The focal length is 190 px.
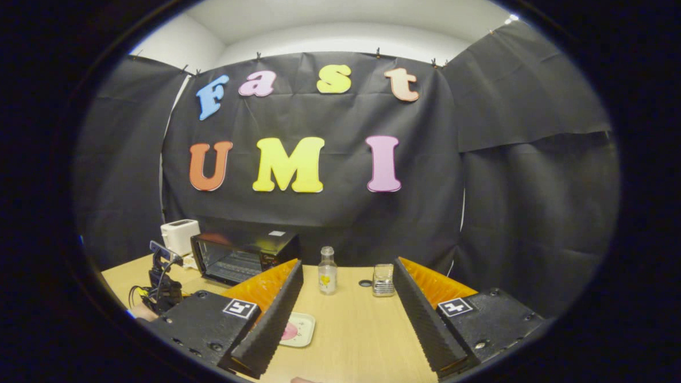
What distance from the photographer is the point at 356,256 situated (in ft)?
2.754

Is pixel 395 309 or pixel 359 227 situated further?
pixel 359 227

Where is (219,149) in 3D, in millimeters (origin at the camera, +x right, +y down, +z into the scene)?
(-650, -252, 812)

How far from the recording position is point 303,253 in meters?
0.837

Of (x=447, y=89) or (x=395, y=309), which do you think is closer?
(x=395, y=309)

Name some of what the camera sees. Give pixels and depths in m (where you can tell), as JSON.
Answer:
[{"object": "bottle", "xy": [327, 271], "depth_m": 0.521}, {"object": "open oven", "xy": [242, 255]}, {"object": "plate", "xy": [303, 329]}]

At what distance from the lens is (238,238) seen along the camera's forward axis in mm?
549

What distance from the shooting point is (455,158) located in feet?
2.705

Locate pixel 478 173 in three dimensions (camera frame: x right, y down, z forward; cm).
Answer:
(65.9, -9.8, 70.3)

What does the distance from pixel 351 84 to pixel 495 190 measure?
0.928 metres

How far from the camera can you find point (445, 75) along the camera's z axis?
829 mm

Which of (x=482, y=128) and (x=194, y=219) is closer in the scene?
(x=482, y=128)

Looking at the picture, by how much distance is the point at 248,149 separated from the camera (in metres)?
0.822

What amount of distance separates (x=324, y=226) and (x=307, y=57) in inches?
43.75

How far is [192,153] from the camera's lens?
801 millimetres

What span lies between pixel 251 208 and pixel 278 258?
465 millimetres

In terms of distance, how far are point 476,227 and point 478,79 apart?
2.832 ft

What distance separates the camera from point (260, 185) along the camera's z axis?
0.827m
